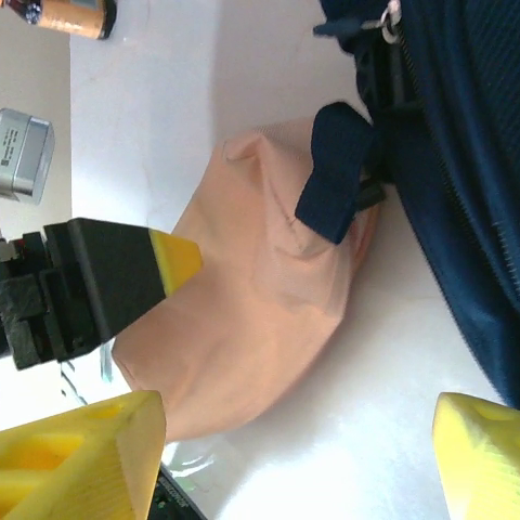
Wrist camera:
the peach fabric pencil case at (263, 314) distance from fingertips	137 mm
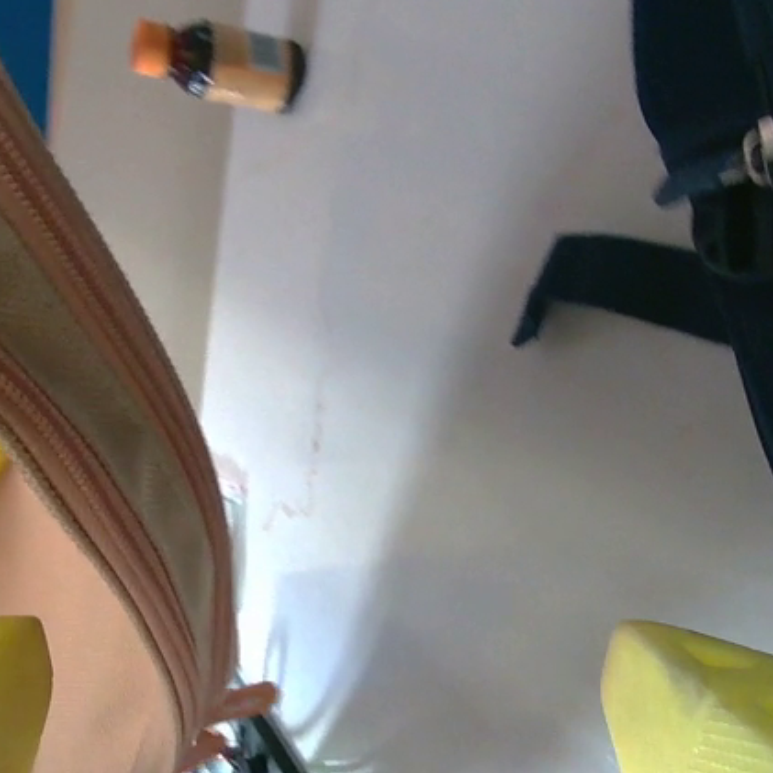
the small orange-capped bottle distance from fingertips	402 mm
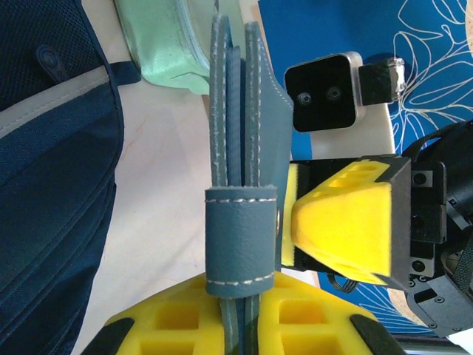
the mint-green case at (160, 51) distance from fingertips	341 mm
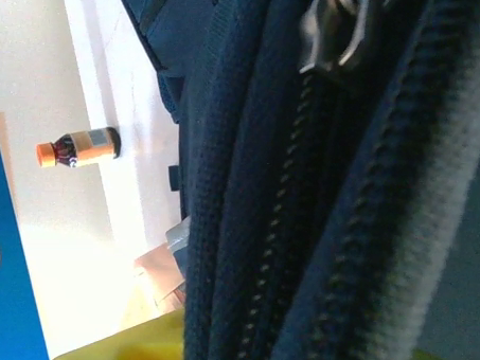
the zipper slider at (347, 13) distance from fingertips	68 mm
